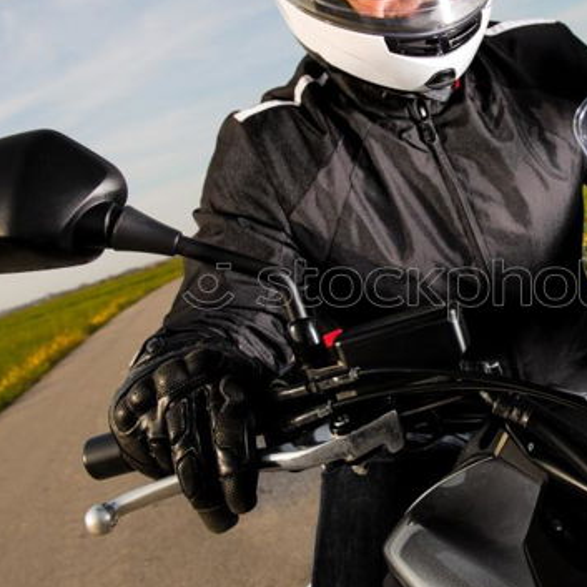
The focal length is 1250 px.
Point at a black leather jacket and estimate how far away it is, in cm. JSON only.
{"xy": [454, 198], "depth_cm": 125.9}
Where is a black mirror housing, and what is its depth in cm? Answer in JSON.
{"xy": [15, 203], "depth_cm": 78.7}
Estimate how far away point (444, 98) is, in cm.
130.4
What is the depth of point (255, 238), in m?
1.272
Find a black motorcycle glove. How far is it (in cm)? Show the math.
Position in the image: (193, 426)
Endpoints: (160, 346), (236, 519)
Apparent span = √((236 - 160)² + (519 - 346)²) = 189 px
True span ≈ 13.1 cm
Distance from the camera = focal length · true span / apparent span = 1250 · 13.1 / 189 = 86.6 cm
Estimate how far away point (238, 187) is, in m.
1.304
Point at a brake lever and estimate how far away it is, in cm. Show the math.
Position in the image: (270, 461)
Endpoints: (87, 517), (403, 431)
Apparent span = √((403 - 87)² + (517 - 431)²) = 327 px
True span ≈ 22.4 cm
Distance from the camera = focal length · true span / apparent span = 1250 · 22.4 / 327 = 85.6 cm
